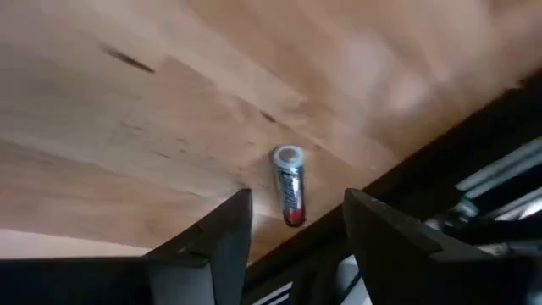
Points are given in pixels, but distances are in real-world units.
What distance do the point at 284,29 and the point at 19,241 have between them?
135mm

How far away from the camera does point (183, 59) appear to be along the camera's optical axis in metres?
0.075

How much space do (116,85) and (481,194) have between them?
15.6 centimetres

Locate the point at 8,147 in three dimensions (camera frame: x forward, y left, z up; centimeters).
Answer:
(8.2, 8.1, 0.2)

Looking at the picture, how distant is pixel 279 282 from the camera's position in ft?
0.527

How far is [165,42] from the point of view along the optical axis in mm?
71

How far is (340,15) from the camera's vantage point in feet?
0.250

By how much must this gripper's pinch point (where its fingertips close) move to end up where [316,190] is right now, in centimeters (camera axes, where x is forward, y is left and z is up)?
(2.6, -0.9, 0.1)

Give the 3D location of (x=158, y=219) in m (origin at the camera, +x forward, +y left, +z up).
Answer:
(0.124, 0.053, -0.030)

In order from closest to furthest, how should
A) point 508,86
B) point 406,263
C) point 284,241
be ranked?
point 406,263 < point 508,86 < point 284,241

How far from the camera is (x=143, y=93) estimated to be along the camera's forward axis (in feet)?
0.261

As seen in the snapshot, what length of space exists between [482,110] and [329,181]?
73 mm

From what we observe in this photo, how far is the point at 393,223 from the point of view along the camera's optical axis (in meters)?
0.073

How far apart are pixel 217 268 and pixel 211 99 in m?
0.050

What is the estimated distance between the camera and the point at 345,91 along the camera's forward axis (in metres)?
0.096

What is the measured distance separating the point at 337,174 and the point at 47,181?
0.375ft

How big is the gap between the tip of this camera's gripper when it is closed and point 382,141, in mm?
44

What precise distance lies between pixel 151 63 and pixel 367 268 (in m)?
0.087

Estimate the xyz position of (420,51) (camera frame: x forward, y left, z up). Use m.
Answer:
(0.091, -0.048, 0.034)

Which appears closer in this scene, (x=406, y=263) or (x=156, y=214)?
(x=406, y=263)

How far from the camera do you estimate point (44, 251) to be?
4.75 inches

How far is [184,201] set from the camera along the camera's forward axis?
0.118 m

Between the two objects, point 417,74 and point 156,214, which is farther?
point 156,214

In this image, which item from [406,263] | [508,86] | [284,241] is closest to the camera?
[406,263]

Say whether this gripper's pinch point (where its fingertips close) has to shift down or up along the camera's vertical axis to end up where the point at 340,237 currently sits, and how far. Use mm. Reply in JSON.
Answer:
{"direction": "down", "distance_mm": 26}

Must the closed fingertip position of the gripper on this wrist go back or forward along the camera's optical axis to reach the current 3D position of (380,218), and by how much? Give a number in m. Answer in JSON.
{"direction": "back", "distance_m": 0.032}
